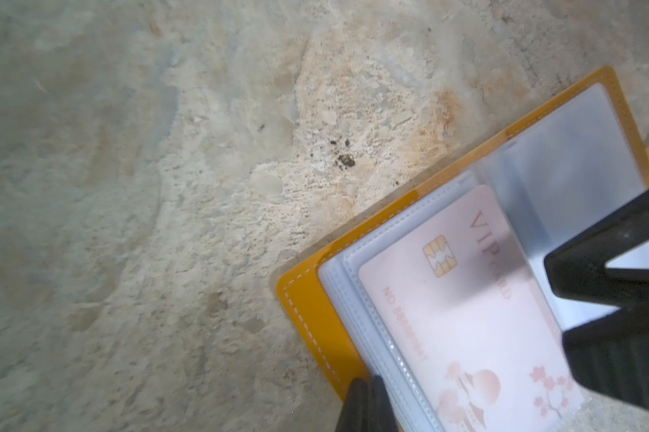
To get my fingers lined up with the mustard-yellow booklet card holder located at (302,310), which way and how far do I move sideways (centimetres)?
Left: 2.0 centimetres
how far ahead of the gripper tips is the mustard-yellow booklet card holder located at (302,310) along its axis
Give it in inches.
About 0.5 inches
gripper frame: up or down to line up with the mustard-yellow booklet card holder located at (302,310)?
Up
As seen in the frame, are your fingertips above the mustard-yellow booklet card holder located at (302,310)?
No
